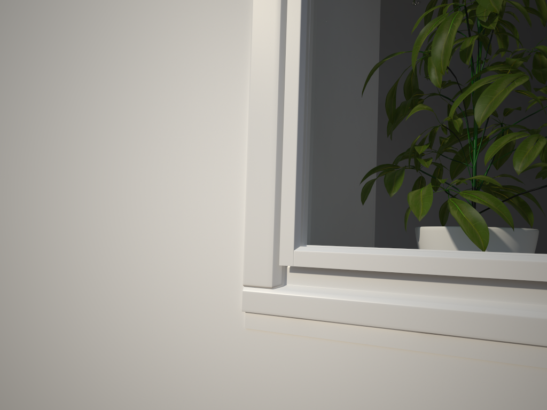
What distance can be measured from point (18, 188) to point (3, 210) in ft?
0.18

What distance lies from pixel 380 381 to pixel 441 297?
112 millimetres

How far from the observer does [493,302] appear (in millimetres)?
466

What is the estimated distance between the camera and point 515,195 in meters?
0.60

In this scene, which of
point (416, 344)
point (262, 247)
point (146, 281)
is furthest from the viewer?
point (146, 281)

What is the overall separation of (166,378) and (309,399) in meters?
0.21

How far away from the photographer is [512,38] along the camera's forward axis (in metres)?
3.76

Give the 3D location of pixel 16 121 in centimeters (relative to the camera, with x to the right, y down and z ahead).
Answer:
(-44, -17, 81)

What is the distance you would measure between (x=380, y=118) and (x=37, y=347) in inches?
211

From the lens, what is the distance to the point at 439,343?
18.9 inches

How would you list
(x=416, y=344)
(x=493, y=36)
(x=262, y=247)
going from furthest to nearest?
(x=493, y=36) > (x=262, y=247) > (x=416, y=344)

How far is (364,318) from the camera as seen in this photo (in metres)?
0.51

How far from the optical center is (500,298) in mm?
465

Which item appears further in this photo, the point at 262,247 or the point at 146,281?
the point at 146,281

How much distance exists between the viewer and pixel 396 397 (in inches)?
19.7

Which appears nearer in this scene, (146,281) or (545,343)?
(545,343)

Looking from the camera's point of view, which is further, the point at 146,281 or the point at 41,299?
the point at 41,299

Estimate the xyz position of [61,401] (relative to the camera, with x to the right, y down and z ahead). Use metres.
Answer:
(-0.33, 0.27, 0.73)

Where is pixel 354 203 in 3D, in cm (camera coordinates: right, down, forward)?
(19, -5, 108)

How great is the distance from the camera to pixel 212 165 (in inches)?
24.4

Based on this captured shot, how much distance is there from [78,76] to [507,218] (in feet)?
2.13

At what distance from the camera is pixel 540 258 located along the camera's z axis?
442mm

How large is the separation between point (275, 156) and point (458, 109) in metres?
5.23
